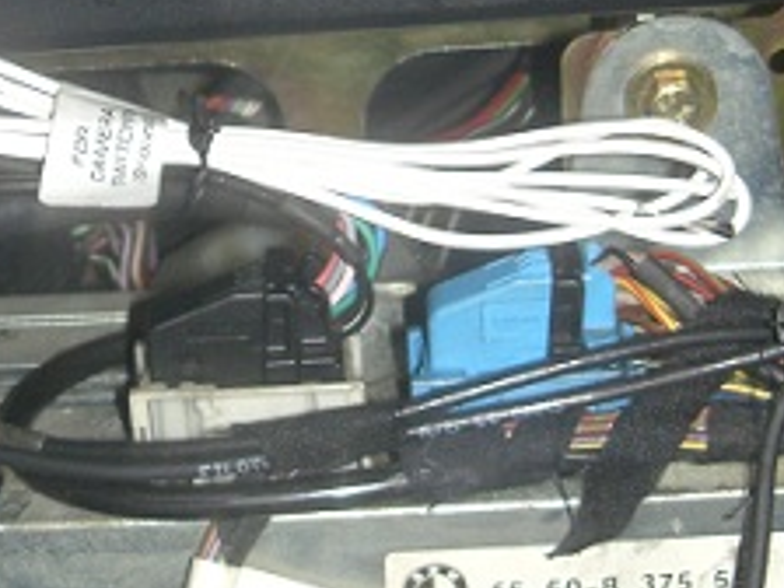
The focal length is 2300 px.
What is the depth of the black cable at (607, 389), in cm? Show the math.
Edge pixels: (406, 419), (774, 350)
Physical span ≈ 4.7 cm
Apparent span = √((774 − 406)² + (419 − 350)²) = 374 px
Distance = focal length × physical span ÷ apparent span = 2300 × 4.7 ÷ 374 = 28.9 cm
